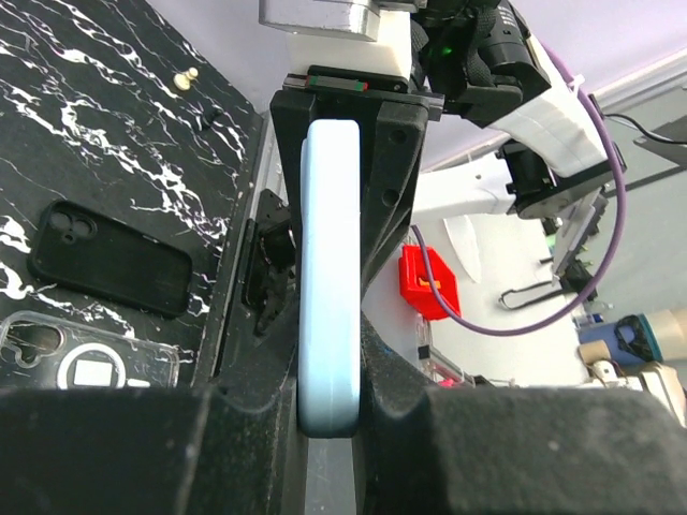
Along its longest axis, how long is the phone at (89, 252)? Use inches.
Roughly 5.9 in.
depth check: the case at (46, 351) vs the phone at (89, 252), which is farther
The phone is the more distant one.
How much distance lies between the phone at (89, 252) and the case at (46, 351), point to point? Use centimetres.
9.5 cm
